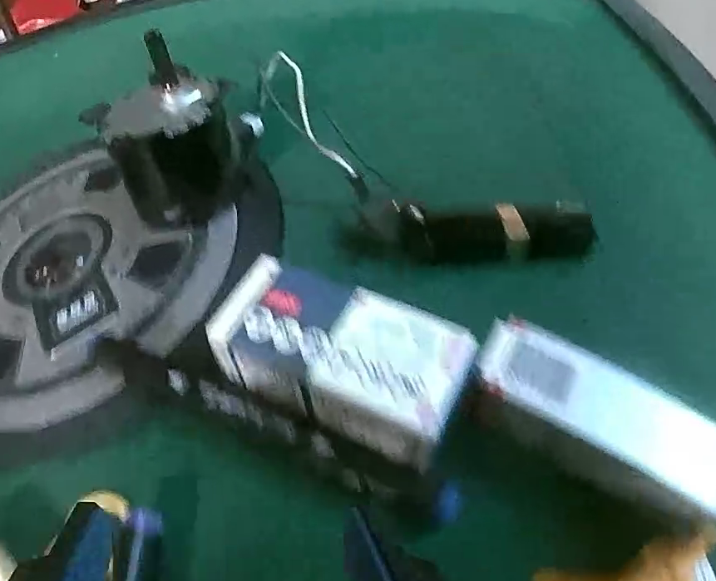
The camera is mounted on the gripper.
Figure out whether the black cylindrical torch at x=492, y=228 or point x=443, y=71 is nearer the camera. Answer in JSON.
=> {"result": "black cylindrical torch at x=492, y=228"}
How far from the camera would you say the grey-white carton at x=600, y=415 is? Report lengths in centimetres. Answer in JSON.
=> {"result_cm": 13.8}
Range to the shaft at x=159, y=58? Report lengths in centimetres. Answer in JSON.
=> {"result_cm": 19.9}
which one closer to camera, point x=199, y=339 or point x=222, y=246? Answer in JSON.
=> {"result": "point x=199, y=339"}
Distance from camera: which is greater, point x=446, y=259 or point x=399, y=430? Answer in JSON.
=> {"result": "point x=446, y=259"}
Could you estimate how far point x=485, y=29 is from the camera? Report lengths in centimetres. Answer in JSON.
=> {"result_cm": 36.7}
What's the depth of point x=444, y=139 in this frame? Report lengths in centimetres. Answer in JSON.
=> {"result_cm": 26.8}
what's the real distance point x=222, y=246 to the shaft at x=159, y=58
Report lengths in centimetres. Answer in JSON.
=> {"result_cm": 9.1}
